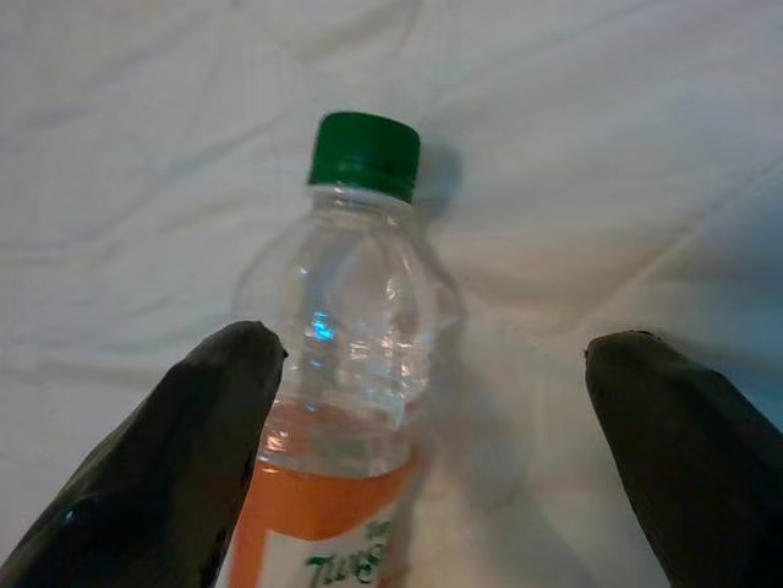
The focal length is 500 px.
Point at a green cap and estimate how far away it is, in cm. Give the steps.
Location: (368, 152)
Edges: (314, 144), (418, 164)
Apparent size = √((418 - 314)² + (164 - 144)²) = 106 px
Physical size ≈ 2.7 cm
Distance = focal length · physical size / apparent size = 500 · 2.7 / 106 = 12.7 cm
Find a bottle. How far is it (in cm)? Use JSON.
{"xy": [319, 499], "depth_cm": 12.2}
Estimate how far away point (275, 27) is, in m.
0.192
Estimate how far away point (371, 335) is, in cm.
13.8
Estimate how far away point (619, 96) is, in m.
0.117
